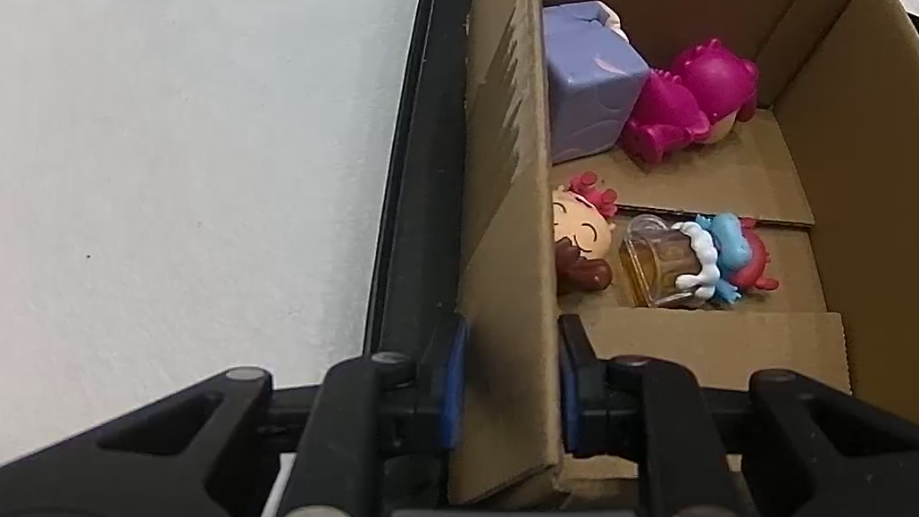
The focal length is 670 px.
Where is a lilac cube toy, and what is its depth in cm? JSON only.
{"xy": [591, 90], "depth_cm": 21.0}
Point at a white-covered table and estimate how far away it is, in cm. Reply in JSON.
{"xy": [118, 77], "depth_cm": 23.1}
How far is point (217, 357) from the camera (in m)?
0.179
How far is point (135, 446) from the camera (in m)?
0.072
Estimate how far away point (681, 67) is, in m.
0.241
